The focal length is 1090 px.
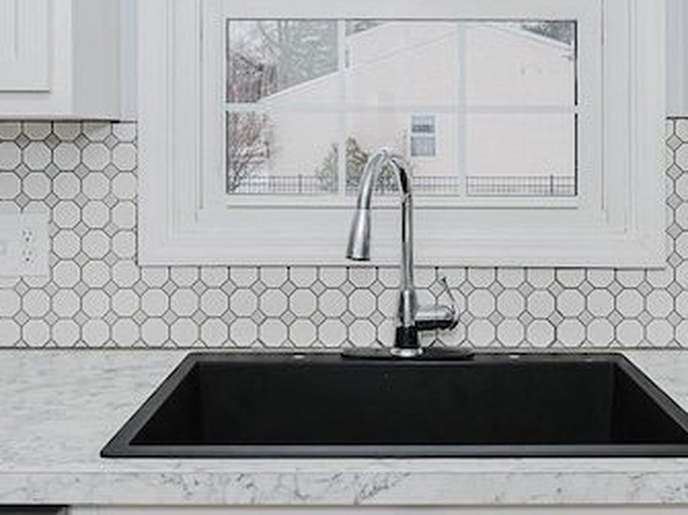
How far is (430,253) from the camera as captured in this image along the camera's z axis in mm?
2088

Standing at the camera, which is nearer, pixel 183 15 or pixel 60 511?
pixel 60 511

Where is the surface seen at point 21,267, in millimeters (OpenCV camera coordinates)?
(-614, 19, 2096)

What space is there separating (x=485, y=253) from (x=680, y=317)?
1.28ft

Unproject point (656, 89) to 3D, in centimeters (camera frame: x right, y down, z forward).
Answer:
(60, -32, 205)

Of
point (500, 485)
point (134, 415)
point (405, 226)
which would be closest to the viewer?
point (500, 485)

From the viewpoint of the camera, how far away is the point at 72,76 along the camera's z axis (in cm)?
176

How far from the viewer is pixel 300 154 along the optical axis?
2.17 metres

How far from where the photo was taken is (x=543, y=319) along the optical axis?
2.08 metres

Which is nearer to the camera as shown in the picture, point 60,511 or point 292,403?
point 60,511

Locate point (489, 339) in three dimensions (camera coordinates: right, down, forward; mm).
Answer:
(279, 157, 2083)

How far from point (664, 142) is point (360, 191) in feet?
2.07

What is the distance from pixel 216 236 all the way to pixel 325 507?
32.6 inches

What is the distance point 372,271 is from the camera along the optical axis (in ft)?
6.87

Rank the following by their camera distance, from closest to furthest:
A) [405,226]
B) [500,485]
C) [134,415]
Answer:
[500,485], [134,415], [405,226]

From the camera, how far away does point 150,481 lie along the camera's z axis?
4.45ft

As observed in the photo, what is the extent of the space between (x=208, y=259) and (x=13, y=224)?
38 centimetres

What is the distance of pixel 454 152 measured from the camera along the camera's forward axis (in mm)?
2150

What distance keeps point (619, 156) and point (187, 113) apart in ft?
2.76

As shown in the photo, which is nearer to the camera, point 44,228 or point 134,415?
point 134,415

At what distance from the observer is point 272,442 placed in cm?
198

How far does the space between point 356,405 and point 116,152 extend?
663mm

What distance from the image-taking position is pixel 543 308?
81.8 inches
